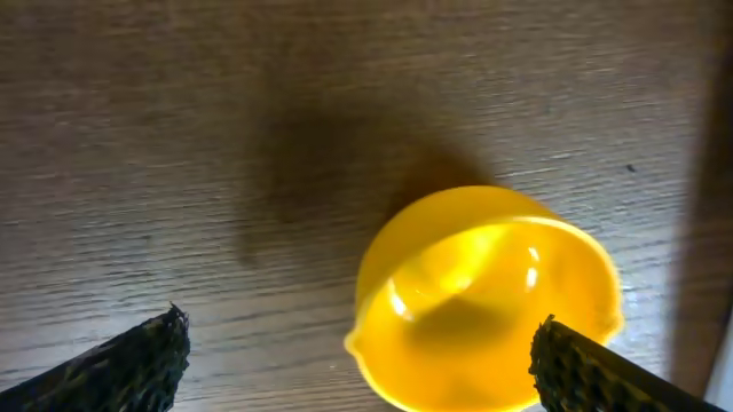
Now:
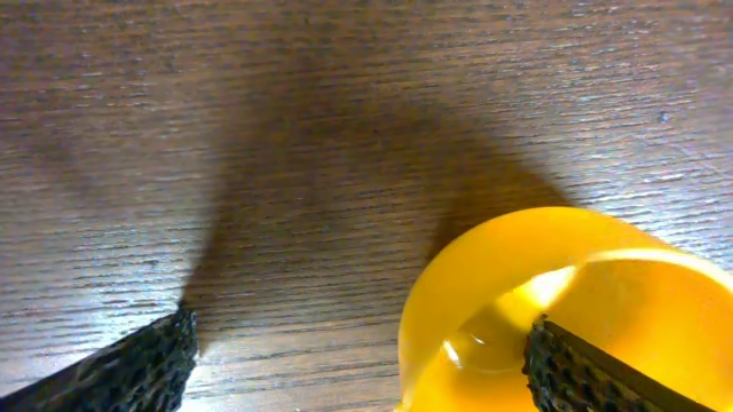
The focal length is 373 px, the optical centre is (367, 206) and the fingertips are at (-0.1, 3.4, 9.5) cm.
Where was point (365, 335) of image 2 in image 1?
[328, 296]
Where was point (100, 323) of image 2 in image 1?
[101, 292]
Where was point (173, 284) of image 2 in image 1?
[165, 255]
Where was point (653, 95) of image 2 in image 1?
[540, 93]
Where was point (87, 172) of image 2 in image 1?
[93, 161]
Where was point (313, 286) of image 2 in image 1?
[283, 254]
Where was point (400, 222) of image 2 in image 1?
[353, 198]
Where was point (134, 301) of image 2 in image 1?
[131, 272]
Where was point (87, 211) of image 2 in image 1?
[93, 194]
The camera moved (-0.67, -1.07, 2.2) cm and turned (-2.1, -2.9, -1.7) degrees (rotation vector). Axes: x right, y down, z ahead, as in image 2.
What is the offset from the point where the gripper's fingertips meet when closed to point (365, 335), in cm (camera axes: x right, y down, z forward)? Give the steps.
In image 1: (328, 296)
Lens distortion: small
With the camera's turn undone = (328, 296) rotated by (2.1, 2.9, 1.7) degrees = (345, 280)
Parallax in y = 280 - 335 = -55 px
Pixels from centre = 280 - 206 = 74 px
Depth = (focal length * move down - pixels from centre * move ahead) / parallax = (373 * (-1.07) - 74 * 2.2) / (-55) = (-399.11 - 162.8) / (-55) = -561.91 / (-55) = 10.2 cm
Right of the camera = (x - centre x) * depth / focal length = (365 - 367) * 10.2 / 373 = -0.1 cm
Down from the camera = (y - centre y) * depth / focal length = (335 - 206) * 10.2 / 373 = 3.5 cm
From the fingertips = (right, down, depth) - fingertips = (-0.1, 3.5, 10.2) - (-0.1, 3.4, 9.5) = (0.0, 0.1, 0.7) cm
Between the fingers? maybe
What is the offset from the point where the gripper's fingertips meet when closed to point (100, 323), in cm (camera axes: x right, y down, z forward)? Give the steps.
In image 1: (101, 292)
Lens distortion: small
With the camera's turn undone = (101, 292) rotated by (2.1, 2.9, 1.7) degrees = (128, 268)
Parallax in y = 268 - 323 = -55 px
Pixels from centre = 268 - 206 = 62 px
Depth = (focal length * move down - pixels from centre * move ahead) / parallax = (373 * (-1.07) - 62 * 2.2) / (-55) = (-399.11 - 136.4) / (-55) = -535.51 / (-55) = 9.7 cm
Right of the camera = (x - centre x) * depth / focal length = (100 - 367) * 9.7 / 373 = -6.9 cm
Down from the camera = (y - centre y) * depth / focal length = (323 - 206) * 9.7 / 373 = 3.0 cm
From the fingertips = (right, down, depth) - fingertips = (-6.9, 3.0, 9.7) - (-0.1, 3.4, 9.5) = (-6.8, -0.4, 0.2) cm
Between the fingers? no
